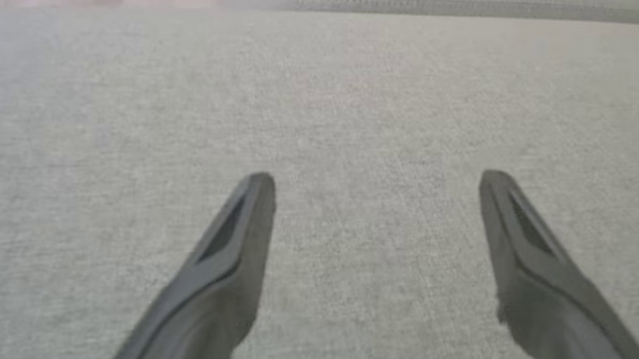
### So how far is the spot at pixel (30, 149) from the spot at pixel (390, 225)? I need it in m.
0.142 metres.

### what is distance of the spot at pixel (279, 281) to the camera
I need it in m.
0.170 metres.

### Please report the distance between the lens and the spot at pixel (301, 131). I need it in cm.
23.2 centimetres.

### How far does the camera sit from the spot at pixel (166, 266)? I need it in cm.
17.2 centimetres.

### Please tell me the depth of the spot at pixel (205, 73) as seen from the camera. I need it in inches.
10.6 inches.

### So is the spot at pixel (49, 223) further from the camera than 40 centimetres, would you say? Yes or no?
No.

